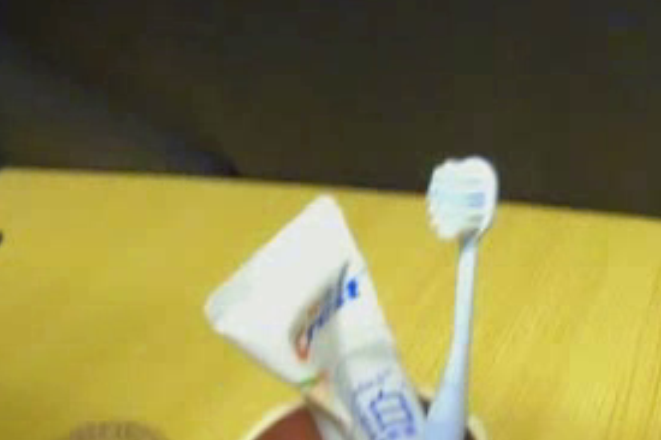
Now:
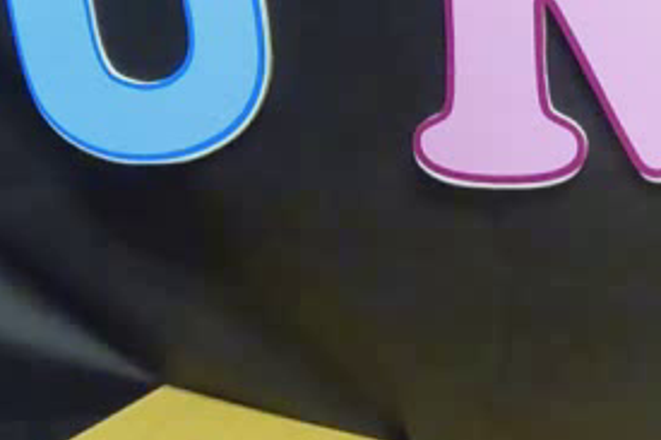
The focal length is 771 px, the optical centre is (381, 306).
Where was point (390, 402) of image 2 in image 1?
[194, 125]
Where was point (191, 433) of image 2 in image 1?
[7, 211]
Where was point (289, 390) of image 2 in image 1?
[94, 142]
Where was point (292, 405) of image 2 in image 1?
[106, 161]
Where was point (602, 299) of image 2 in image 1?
out of view
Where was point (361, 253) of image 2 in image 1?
out of view
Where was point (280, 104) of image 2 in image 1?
out of view
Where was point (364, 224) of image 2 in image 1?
out of view
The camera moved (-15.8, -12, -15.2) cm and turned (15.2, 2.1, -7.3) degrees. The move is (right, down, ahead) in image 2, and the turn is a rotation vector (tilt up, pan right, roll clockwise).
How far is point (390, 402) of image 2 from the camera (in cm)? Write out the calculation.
Same point in image 1: (194, 125)
Lens distortion: too large to triangulate
Depth by eye: about 70.6 cm
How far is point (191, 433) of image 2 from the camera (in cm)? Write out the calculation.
Same point in image 1: (7, 211)
Lens distortion: too large to triangulate
Depth by eye: about 81.9 cm
